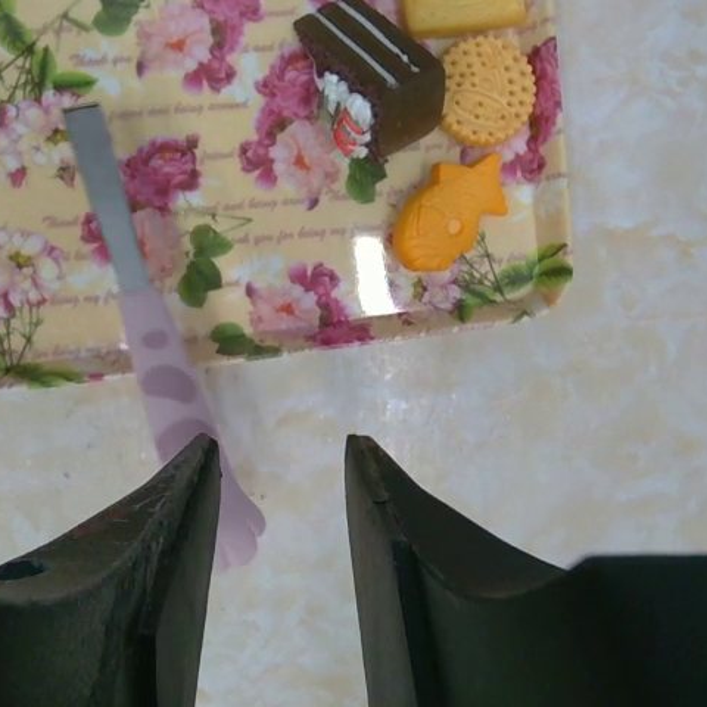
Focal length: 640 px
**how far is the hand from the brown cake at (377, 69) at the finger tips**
About 16.8 cm straight-line.

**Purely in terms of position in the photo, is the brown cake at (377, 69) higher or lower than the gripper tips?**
In the photo, the brown cake at (377, 69) appears higher than the gripper tips.

